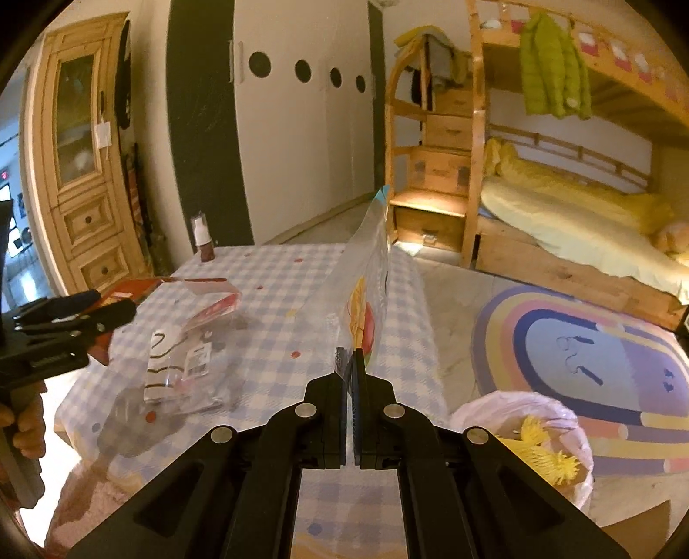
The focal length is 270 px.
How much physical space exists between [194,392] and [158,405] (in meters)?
0.046

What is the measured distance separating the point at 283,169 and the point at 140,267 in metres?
0.967

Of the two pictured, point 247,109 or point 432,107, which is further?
point 432,107

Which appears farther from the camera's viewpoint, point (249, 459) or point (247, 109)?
point (247, 109)

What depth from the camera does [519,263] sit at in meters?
1.087

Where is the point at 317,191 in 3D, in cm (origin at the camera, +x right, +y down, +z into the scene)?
(-19.0, -62.5, 181.8)

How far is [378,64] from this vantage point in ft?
6.423

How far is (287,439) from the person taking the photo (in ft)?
0.204

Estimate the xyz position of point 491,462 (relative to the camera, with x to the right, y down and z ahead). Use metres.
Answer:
(0.038, 0.047, 0.050)

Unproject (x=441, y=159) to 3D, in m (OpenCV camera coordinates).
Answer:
(0.571, -0.718, 1.402)

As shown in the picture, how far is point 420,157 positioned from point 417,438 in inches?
65.45

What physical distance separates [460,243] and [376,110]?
1.642 m

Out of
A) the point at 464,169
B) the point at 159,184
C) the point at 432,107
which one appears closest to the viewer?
the point at 159,184

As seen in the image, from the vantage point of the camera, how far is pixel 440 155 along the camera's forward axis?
4.583 feet

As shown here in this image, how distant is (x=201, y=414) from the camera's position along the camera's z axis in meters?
0.198

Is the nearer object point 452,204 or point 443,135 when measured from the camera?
point 452,204

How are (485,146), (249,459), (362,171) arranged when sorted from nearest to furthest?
(249,459)
(485,146)
(362,171)

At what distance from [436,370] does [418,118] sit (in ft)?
5.733

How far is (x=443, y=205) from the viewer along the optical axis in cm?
129.3

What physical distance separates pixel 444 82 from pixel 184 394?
2329mm

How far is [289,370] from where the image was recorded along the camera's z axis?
0.817ft

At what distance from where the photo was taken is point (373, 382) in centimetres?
9.2

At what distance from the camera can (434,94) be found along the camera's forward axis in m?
1.730
